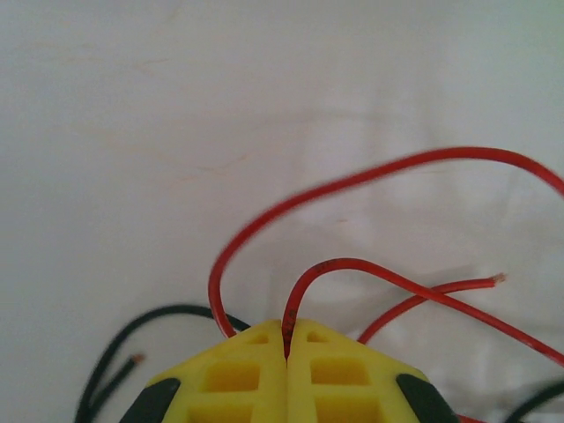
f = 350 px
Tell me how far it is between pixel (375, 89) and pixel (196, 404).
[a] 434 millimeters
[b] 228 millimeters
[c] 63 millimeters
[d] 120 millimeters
d
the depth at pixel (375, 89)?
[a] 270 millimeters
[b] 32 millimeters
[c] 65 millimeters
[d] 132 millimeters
d
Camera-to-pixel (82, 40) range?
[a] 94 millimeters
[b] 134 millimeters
b
